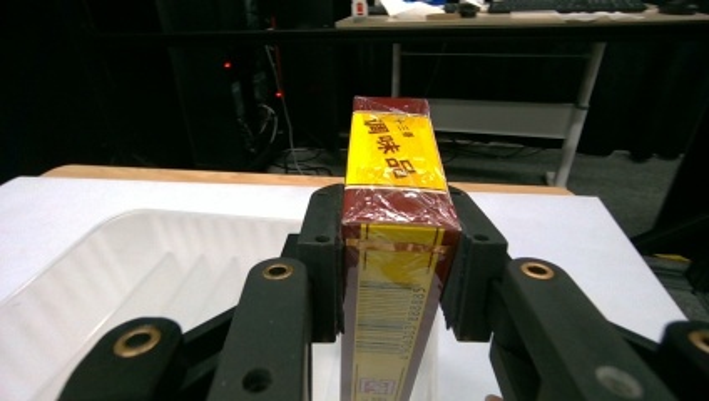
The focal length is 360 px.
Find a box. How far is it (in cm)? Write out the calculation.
Location: (400, 219)
Endpoints: (346, 248), (455, 248)
Apparent size = 455 − 346 = 109 px
Actual size ≈ 2.4 cm
Distance = focal length × actual size ÷ apparent size = 360 × 2.4 ÷ 109 = 7.9 cm
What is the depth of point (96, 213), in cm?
43.8
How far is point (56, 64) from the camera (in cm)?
113.7
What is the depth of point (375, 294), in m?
0.09
